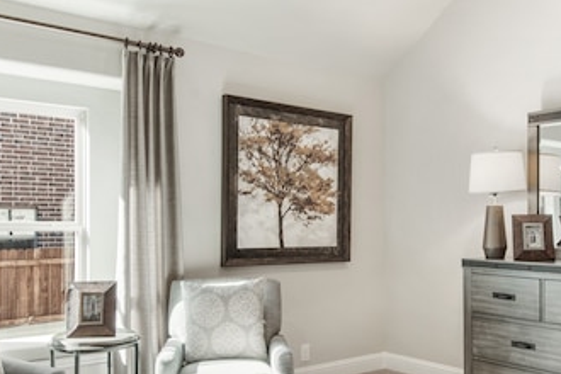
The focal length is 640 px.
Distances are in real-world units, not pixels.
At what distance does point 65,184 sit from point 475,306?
8.54 feet

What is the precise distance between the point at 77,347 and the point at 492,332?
2.35 m

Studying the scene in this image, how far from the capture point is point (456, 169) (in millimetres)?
4601

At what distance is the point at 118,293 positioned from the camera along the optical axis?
3.64 metres

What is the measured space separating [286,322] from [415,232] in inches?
48.3

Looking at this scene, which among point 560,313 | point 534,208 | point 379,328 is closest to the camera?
point 560,313

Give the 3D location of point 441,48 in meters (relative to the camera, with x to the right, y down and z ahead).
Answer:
(1.19, -1.01, 4.76)

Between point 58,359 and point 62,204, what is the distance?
917 mm

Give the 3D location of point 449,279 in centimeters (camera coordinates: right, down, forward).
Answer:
(124, 68, 459)

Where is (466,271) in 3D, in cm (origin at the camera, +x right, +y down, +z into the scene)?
(116, 52, 390)

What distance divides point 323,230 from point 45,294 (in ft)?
6.43

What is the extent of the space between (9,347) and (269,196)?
188 cm

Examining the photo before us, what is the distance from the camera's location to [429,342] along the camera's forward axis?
4694 mm

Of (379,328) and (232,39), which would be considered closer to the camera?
(232,39)

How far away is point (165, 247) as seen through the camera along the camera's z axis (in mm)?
3805

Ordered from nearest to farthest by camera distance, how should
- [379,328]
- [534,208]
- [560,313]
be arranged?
1. [560,313]
2. [534,208]
3. [379,328]

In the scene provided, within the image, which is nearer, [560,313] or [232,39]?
[560,313]

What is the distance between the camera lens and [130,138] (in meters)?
3.70

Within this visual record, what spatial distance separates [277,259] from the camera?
444cm

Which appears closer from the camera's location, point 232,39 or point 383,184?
point 232,39

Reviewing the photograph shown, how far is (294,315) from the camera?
14.9 ft

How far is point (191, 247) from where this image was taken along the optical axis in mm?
4061

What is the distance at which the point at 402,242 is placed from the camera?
4.96 m
